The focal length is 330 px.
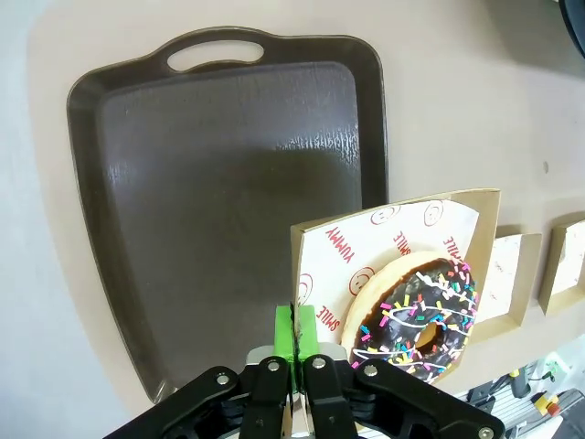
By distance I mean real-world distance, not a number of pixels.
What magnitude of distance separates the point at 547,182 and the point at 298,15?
368 millimetres

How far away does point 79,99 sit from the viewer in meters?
0.25

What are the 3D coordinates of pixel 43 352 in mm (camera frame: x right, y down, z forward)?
(-341, 176, 338)

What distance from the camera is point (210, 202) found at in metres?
0.31

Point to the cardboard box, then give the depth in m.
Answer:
(486, 247), 0.163 m

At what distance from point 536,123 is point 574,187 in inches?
5.27

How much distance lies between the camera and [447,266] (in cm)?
14.3

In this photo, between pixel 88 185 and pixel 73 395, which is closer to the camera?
pixel 88 185

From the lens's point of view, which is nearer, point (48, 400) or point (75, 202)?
point (75, 202)

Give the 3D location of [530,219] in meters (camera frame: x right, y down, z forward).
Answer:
(0.313, -0.005, 0.355)

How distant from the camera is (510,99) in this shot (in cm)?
30.6

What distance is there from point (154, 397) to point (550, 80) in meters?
0.64

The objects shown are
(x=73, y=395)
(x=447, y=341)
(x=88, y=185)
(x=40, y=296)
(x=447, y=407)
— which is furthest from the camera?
(x=73, y=395)

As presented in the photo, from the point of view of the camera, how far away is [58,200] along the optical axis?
0.29m

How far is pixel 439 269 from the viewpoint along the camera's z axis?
5.51 inches

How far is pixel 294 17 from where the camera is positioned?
264 millimetres

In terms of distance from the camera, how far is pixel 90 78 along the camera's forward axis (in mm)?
241

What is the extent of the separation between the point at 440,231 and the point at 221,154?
210 millimetres
